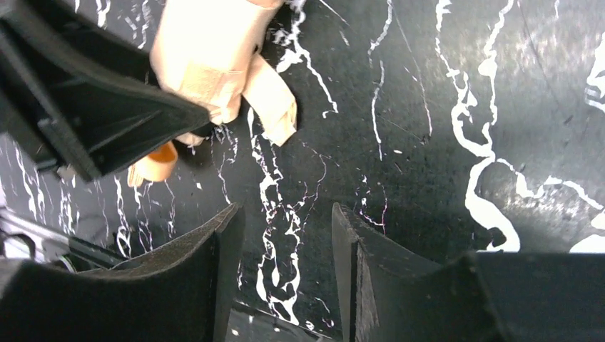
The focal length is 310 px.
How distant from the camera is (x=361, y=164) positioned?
0.183 meters

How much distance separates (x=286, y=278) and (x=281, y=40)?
6.49 inches

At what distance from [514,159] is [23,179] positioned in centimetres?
62.4

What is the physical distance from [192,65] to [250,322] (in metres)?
0.207

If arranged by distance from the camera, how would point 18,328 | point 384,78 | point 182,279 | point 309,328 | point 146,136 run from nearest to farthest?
1. point 18,328
2. point 182,279
3. point 384,78
4. point 146,136
5. point 309,328

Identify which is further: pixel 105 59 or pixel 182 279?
pixel 105 59

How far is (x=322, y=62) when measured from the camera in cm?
18.5

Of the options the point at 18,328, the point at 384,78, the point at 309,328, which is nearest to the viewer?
the point at 18,328

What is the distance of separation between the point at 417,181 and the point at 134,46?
202 millimetres

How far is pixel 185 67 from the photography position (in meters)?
0.178

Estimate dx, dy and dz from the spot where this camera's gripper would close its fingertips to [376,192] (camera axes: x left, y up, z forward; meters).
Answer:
(-0.051, 0.007, 0.032)

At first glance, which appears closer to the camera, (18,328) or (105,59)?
(18,328)

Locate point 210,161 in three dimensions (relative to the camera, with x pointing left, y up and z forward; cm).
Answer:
(7.4, 1.0, 24.9)

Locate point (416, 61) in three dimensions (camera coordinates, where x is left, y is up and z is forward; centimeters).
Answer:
(-5.8, 5.8, 15.8)

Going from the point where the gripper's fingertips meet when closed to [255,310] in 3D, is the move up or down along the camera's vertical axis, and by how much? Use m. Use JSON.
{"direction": "down", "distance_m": 0.095}

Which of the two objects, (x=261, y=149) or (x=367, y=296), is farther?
(x=261, y=149)

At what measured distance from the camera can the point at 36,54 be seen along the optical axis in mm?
132

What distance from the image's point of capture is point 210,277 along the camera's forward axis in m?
0.088

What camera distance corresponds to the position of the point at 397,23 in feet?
0.524

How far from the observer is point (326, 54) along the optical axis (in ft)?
0.600

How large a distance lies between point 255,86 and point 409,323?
7.28 inches

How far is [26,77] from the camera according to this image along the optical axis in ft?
0.427

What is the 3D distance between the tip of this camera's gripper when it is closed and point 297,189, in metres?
0.061

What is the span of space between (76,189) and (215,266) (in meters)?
0.388

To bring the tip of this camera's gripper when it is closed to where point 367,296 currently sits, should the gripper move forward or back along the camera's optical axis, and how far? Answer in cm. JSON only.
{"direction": "back", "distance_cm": 8.0}

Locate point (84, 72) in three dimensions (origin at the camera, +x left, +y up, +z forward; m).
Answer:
(0.102, 0.048, 0.143)

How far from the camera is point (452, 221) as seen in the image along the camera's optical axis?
0.530ft
